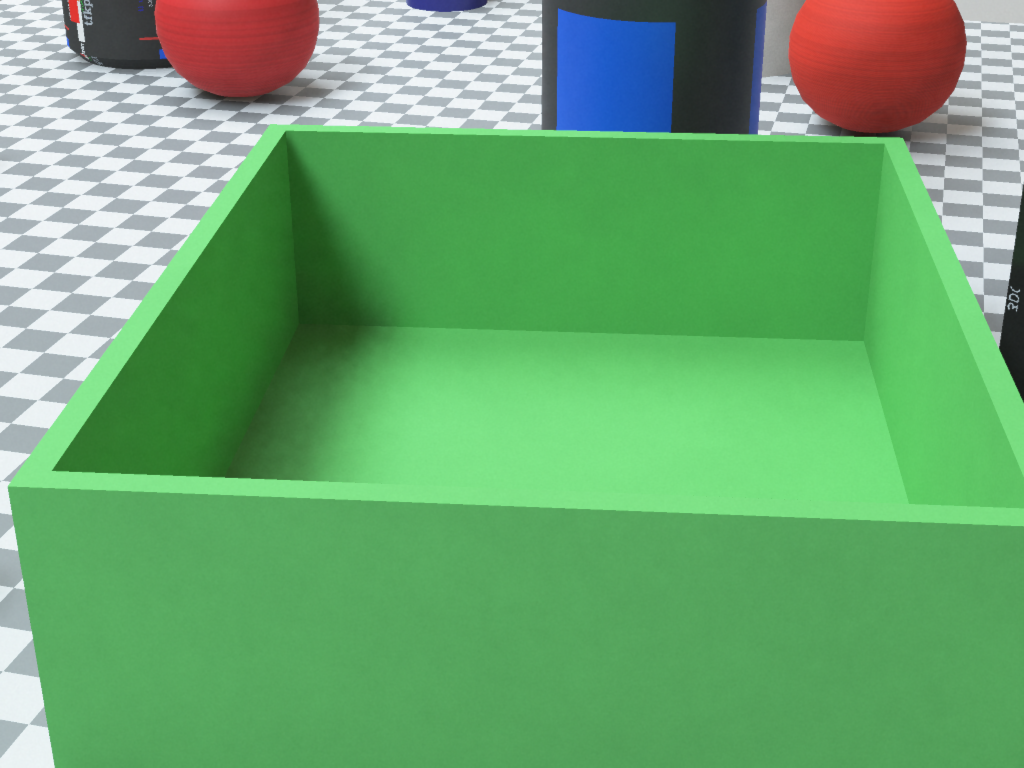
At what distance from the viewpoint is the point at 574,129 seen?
1.556 ft

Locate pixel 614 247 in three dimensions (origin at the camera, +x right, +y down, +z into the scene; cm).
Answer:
(2.9, -3.8, 44.4)

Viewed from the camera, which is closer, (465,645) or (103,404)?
(465,645)

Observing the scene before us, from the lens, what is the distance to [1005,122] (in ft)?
2.12

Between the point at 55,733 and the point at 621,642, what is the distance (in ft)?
0.34

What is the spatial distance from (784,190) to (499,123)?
235 mm

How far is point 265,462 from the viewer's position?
1.275ft

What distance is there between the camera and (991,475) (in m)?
0.29

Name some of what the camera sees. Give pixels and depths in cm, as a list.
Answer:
- bin (540, 379): 42.9 cm

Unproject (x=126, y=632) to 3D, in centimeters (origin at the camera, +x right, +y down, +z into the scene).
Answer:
(-6.7, 4.3, 27.4)

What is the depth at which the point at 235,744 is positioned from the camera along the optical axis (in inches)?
11.15

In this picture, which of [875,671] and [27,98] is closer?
[875,671]

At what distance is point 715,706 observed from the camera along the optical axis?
10.67 inches

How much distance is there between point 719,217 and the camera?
43.8cm

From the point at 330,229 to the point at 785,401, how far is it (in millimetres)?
136

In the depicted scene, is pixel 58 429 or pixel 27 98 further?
pixel 27 98

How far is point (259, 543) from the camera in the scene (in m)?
0.26
